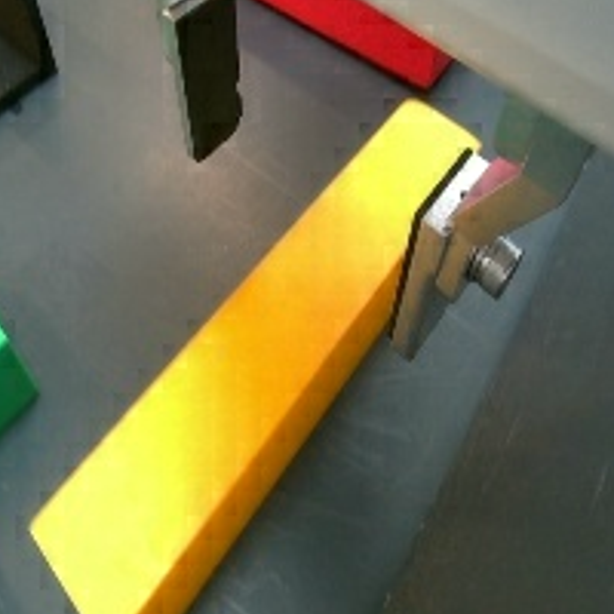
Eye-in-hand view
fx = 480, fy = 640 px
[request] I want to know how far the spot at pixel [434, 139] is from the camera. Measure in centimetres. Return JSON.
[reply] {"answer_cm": 21.1}
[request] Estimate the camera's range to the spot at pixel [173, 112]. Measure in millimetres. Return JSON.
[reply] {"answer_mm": 269}
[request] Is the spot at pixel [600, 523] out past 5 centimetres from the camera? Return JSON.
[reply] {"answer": true}
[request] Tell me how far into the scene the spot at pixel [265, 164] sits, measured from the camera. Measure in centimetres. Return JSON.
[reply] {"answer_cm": 25.3}
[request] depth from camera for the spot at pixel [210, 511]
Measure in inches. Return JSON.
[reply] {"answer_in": 5.3}
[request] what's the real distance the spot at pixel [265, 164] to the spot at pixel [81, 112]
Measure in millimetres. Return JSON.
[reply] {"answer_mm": 111}
